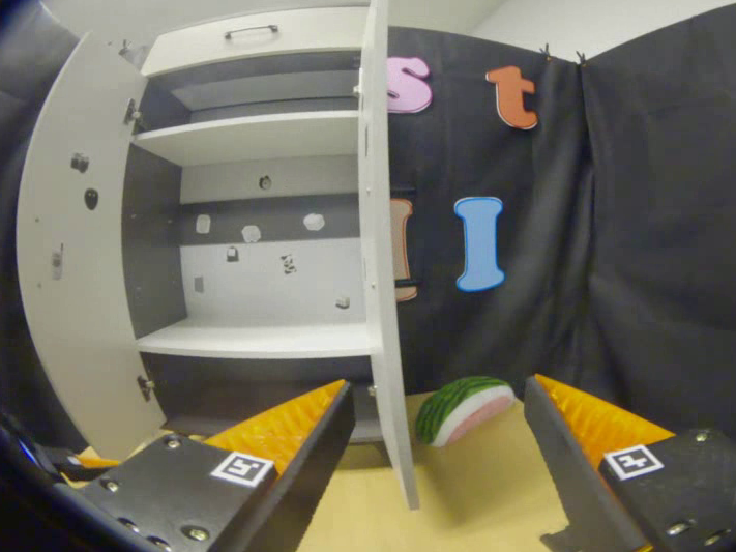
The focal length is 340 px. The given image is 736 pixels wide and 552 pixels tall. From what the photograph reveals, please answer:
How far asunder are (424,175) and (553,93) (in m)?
0.651

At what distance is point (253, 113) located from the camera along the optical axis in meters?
0.738

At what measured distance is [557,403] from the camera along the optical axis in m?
0.113

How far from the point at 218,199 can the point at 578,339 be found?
4.167ft

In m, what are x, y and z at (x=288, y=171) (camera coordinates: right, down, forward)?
(-0.199, -0.275, 0.744)

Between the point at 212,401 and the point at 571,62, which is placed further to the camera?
the point at 571,62

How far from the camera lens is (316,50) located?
488 mm

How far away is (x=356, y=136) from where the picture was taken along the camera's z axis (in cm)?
61.0

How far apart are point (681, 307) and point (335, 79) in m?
1.172

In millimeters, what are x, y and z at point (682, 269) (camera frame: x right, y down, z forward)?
(892, 7, 635)

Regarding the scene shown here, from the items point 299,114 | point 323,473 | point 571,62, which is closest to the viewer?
point 323,473

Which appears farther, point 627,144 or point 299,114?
point 627,144

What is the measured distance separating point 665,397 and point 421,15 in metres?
2.895

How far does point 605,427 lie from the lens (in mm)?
87

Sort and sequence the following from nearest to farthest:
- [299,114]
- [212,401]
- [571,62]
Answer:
[299,114]
[212,401]
[571,62]

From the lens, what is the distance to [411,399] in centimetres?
96.1

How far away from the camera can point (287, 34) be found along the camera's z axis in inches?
18.60

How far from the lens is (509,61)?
872mm

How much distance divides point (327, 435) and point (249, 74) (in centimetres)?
74.1

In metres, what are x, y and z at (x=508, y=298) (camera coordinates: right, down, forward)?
(0.432, 0.087, 0.960)

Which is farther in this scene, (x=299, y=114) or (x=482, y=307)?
(x=482, y=307)

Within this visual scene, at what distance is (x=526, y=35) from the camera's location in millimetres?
1255

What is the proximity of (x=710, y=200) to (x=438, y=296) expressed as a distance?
2.892ft
